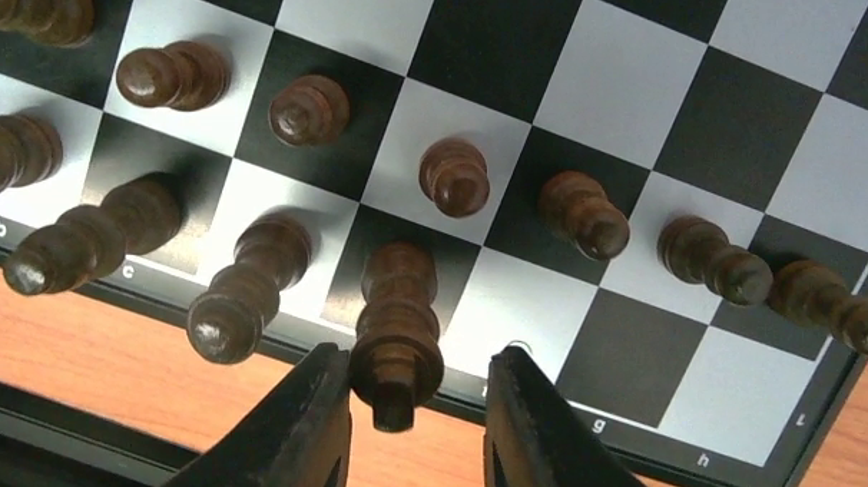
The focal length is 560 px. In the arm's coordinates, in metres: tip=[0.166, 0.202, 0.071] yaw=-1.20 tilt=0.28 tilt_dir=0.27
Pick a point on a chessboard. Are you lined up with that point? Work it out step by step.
Chessboard: pixel (636, 12)
Going straight down, the gripper lands at: (425, 378)
Offset right in the image ≈ 0.049 m
Offset up in the image ≈ 0.066 m
Image right, in the arm's axes = (cos(yaw), sin(yaw)) = (cos(-1.20), sin(-1.20)) = (0.362, -0.932)
Image up, in the arm's axes = (-sin(yaw), cos(yaw)) = (0.932, 0.362)
Move = offset right × image right + offset up × image up = 0.049 × (0.362, -0.932) + 0.066 × (0.932, 0.362) = (0.079, -0.022) m
Target = tip + move = (0.166, 0.202) + (0.079, -0.022) = (0.245, 0.180) m
Length of the move = √(0.079² + (-0.022)²) = 0.082 m
Lined up (within 0.02 m)? 0.082 ≥ 0.02, so no
